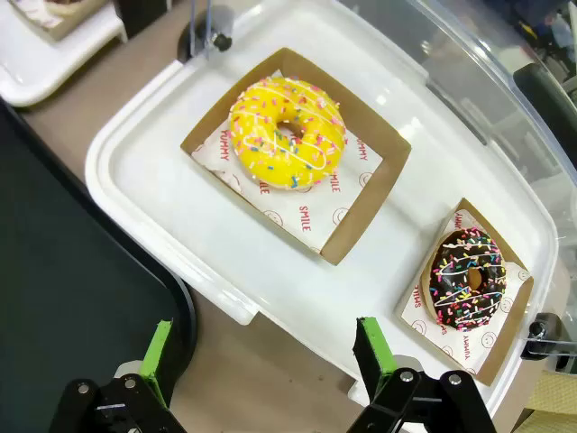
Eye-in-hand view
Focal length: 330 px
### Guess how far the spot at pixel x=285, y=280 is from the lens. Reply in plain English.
It's 25cm away.

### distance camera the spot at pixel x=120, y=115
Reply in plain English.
22cm, roughly.

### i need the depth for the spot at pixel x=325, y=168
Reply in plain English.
I'd estimate 24cm.

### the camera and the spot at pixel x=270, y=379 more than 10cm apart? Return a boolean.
True

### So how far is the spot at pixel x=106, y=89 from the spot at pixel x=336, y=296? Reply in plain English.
Roughly 27cm.

